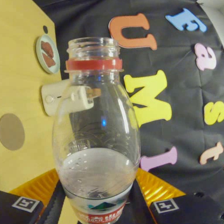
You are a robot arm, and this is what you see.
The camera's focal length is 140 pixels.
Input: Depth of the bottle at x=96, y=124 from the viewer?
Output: Its depth is about 83 millimetres.
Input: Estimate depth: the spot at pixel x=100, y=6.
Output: About 762 millimetres.
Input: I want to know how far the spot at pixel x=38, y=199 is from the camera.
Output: Its depth is about 75 millimetres.
